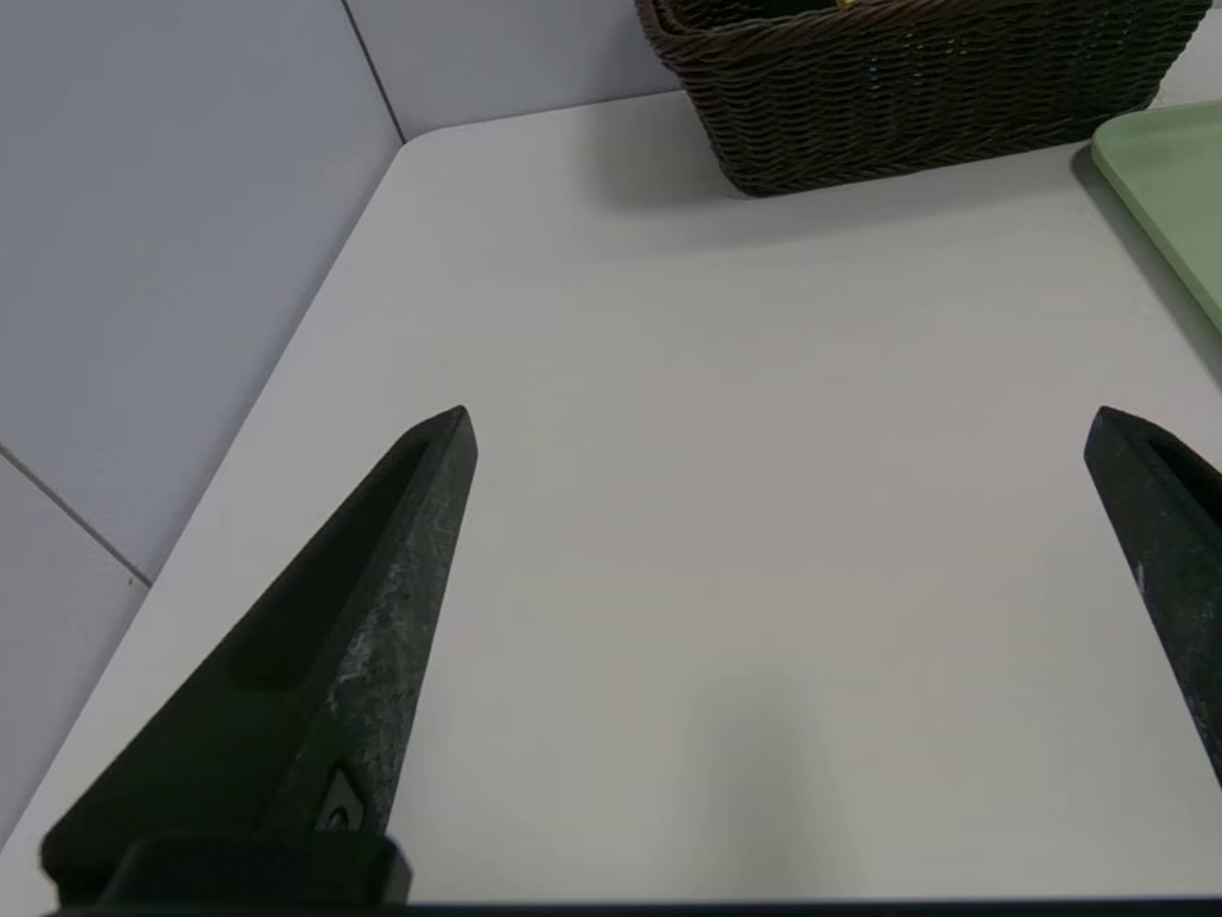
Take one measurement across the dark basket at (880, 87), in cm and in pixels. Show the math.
True size: about 23.8 cm
Edges: (690, 97), (1152, 97)
Size in pixels = 1152 - 690 = 462 px
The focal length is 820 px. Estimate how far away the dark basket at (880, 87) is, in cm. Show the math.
Distance from the camera = focal length * true size / size in pixels = 820 * 23.8 / 462 = 42.2 cm
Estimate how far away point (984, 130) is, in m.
0.42
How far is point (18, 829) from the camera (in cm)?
25.7
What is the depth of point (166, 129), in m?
0.35
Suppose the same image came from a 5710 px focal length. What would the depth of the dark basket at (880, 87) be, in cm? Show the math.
Distance from the camera = focal length * true size / size in pixels = 5710 * 23.8 / 462 = 294.2 cm
